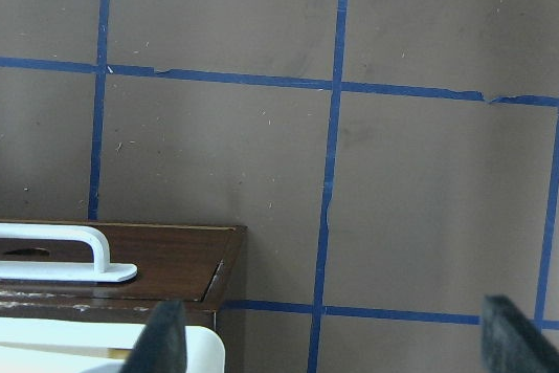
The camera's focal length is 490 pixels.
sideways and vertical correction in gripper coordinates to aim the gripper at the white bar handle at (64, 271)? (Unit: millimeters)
left: 193, then down: 73
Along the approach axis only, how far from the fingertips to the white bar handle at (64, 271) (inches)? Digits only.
8.3
